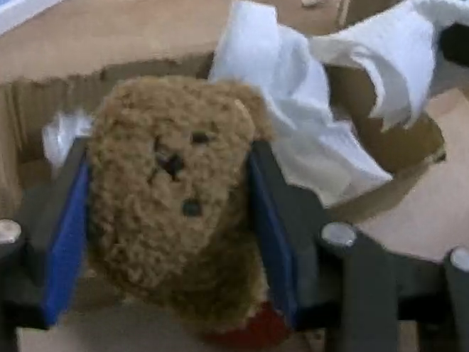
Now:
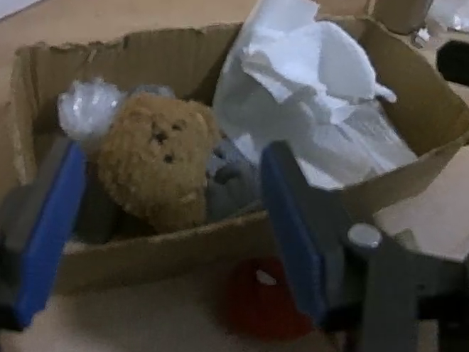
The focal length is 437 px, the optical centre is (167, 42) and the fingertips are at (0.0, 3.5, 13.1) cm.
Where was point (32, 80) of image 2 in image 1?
[15, 112]
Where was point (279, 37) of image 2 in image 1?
[253, 54]
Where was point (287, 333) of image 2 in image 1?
[263, 343]
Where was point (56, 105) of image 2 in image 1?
[40, 136]
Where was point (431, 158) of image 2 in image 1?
[401, 178]
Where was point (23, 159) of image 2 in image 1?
[9, 187]
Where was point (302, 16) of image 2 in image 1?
[274, 33]
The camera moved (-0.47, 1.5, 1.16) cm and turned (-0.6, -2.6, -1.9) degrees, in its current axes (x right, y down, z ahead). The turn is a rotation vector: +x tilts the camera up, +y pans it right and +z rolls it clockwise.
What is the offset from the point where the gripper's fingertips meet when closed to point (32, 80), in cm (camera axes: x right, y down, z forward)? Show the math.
Match in image 1: (15, 112)
Lens distortion: too large to triangulate
Depth ~ 24.3 cm
Right of the camera ~ -7.8 cm
Down from the camera ~ 2.2 cm
From the fingertips = (right, down, depth) - fingertips = (-7.8, 2.2, 24.3) - (0.0, 3.5, 13.1) = (-7.8, -1.3, 11.2) cm
Would closing now pinch that exact spot? no
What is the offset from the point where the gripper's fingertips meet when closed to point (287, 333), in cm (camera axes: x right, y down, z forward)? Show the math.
Match in image 1: (263, 343)
Lens distortion: too large to triangulate
Depth ~ 16.4 cm
Right of the camera ~ 5.6 cm
Down from the camera ~ 13.5 cm
From the fingertips = (right, down, depth) - fingertips = (5.6, 13.5, 16.4) - (0.0, 3.5, 13.1) = (5.6, 10.0, 3.3) cm
Would closing now pinch that exact spot? no
